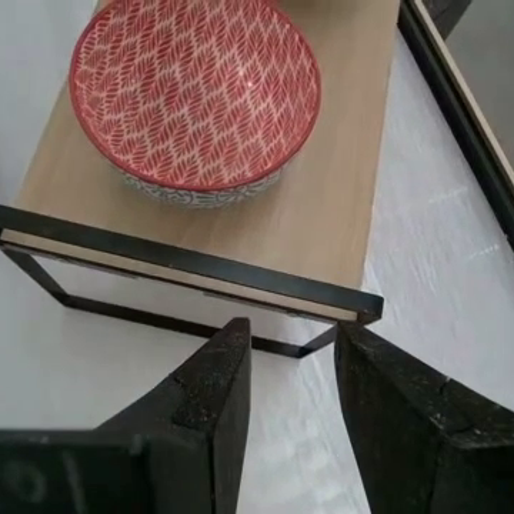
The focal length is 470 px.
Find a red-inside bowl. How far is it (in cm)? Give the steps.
Pixel: (196, 93)
Edge pixels: (70, 98), (320, 98)
Size in pixels = 320 - 70 = 250 px
True size ≈ 11.4 cm
Depth = focal length × true size / size in pixels = 470 × 11.4 / 250 = 21.4 cm
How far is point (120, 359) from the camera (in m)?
0.384
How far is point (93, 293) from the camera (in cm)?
35.7
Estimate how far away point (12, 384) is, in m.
0.367
